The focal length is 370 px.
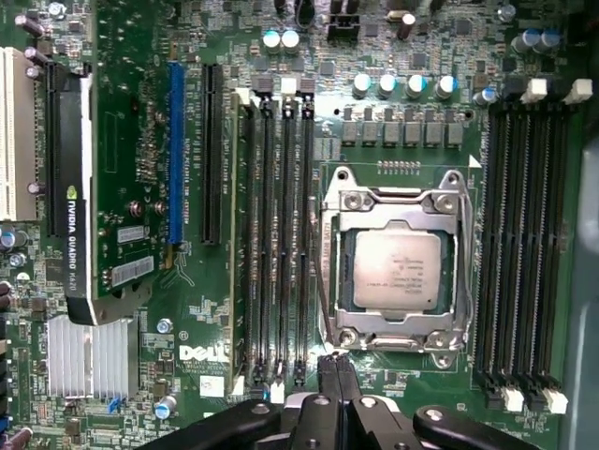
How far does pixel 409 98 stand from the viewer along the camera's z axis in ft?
0.61

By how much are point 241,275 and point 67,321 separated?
0.10 m

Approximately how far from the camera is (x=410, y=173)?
188mm

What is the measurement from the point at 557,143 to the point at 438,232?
72 mm

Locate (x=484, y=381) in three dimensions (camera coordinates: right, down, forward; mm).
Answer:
(93, 74, 182)

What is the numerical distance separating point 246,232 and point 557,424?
0.19 meters

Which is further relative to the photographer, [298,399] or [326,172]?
[326,172]

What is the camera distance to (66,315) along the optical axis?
0.20m

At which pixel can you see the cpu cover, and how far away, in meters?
(393, 212), 0.184 meters

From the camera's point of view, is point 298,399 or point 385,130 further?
point 385,130

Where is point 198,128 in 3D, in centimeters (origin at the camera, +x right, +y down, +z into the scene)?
(-5.1, -5.4, 19.3)

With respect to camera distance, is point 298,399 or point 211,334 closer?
point 298,399

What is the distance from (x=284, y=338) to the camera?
0.20 meters

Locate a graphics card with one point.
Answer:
(68, 187)

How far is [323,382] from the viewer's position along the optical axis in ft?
0.45

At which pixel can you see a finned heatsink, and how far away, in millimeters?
[87, 354], 192 millimeters

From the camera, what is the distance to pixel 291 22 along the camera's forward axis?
18.7 cm

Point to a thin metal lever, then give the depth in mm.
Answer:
[324, 305], 193 mm

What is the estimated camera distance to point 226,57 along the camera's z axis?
0.19m

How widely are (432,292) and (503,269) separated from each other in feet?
0.13

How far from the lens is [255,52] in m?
0.19
